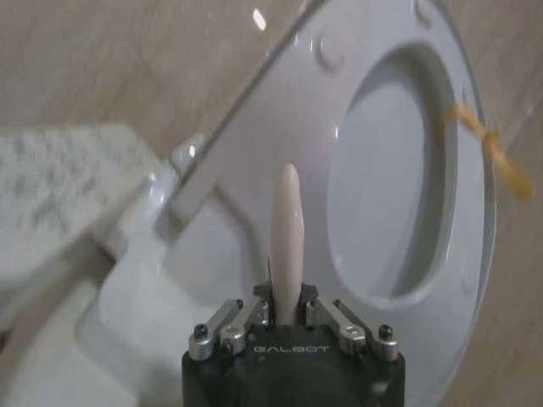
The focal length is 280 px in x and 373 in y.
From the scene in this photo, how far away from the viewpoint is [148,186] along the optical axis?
0.322 metres

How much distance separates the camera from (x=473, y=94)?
0.457m

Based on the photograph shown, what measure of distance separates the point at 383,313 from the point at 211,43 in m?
0.486

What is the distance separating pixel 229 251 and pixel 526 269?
29.70 inches

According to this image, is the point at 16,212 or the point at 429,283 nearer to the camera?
the point at 16,212

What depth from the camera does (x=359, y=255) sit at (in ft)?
1.299

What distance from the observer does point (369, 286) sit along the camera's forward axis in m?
0.403

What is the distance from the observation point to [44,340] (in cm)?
21.6

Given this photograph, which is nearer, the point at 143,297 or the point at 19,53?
the point at 143,297

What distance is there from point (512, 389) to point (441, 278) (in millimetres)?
383

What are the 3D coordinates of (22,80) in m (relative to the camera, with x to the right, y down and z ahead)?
(-0.402, -0.153, 0.441)

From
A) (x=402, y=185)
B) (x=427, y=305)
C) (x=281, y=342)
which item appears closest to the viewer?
(x=281, y=342)

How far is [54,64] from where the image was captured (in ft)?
1.497

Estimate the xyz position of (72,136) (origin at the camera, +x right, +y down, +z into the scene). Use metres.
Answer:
(-0.178, -0.047, 0.243)

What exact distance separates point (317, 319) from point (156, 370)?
17.0 cm

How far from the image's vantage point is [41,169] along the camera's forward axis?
18.1 centimetres

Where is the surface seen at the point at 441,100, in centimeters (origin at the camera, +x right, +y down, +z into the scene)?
(27.2, -12.9, 44.0)

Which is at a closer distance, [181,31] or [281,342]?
[281,342]

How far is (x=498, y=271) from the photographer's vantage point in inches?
27.50

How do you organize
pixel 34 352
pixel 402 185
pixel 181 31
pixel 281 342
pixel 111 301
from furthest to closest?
1. pixel 181 31
2. pixel 402 185
3. pixel 111 301
4. pixel 34 352
5. pixel 281 342

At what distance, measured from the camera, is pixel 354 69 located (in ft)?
1.021

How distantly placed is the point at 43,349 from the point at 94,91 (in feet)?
1.257

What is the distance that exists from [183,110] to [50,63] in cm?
21.4
